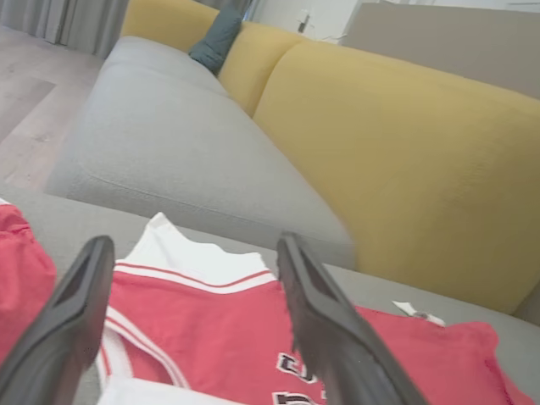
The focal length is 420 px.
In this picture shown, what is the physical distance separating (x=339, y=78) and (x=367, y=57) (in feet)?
0.31

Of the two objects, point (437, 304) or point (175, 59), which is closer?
point (437, 304)

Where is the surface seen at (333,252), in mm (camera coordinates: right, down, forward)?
(112, 92, 785)

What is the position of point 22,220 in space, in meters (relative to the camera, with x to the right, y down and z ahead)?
(-0.208, 0.015, 0.320)

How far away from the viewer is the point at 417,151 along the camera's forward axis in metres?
0.82

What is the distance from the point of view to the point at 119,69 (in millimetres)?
1382

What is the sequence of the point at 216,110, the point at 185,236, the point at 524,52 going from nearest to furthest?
the point at 185,236 < the point at 524,52 < the point at 216,110

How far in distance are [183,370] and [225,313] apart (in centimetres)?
8.2

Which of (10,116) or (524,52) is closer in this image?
(524,52)

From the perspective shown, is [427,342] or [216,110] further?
[216,110]

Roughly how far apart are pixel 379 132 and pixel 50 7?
332.7cm

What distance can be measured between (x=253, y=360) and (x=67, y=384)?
270 mm

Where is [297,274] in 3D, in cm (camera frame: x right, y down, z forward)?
(0.6, 1.6, 9.5)

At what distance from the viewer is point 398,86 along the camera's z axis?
37.12 inches

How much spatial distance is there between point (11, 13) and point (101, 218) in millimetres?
3622

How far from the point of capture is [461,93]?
81.6 cm

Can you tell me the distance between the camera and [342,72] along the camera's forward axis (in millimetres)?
1172

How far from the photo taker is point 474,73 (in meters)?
1.22

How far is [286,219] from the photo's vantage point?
748mm

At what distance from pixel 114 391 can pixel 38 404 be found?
193 millimetres

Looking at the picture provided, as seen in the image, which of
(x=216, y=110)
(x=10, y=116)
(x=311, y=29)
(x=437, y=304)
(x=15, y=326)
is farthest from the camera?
(x=311, y=29)

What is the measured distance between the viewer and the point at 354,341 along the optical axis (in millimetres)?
76

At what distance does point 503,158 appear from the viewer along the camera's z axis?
2.381ft
